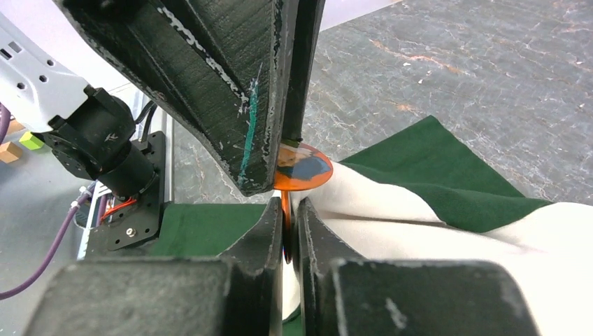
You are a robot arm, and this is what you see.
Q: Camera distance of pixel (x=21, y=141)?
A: around 55.9 cm
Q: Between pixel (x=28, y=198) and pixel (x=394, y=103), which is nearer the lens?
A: pixel (x=394, y=103)
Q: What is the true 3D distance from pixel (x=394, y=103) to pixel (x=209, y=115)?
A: around 36.0 cm
